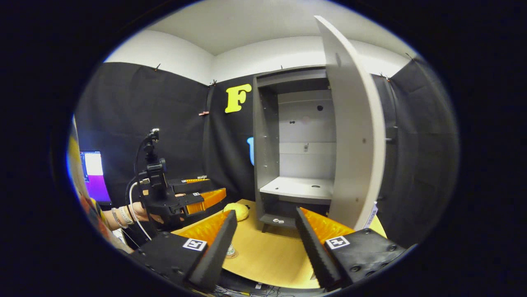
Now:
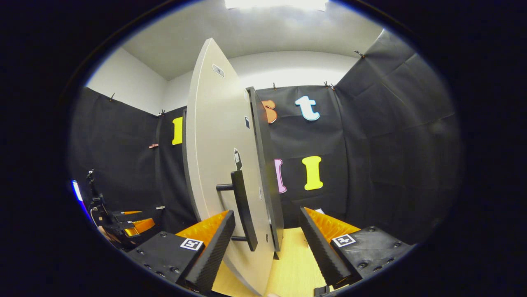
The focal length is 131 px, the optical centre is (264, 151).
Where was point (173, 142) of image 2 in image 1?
[226, 110]
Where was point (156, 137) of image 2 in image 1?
[207, 105]
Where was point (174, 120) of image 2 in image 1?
[228, 90]
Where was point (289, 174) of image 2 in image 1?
hidden
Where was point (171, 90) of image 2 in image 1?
[220, 62]
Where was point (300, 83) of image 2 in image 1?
hidden
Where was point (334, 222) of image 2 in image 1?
on the gripper
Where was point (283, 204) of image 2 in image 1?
hidden
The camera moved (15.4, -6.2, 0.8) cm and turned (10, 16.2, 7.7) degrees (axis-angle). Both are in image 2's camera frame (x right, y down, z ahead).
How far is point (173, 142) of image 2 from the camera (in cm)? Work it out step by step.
Match in image 1: (226, 110)
Lens distortion: too large to triangulate
Depth: about 97.0 cm
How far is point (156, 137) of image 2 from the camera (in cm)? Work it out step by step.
Match in image 1: (207, 105)
Lens distortion: too large to triangulate
Depth: about 98.6 cm
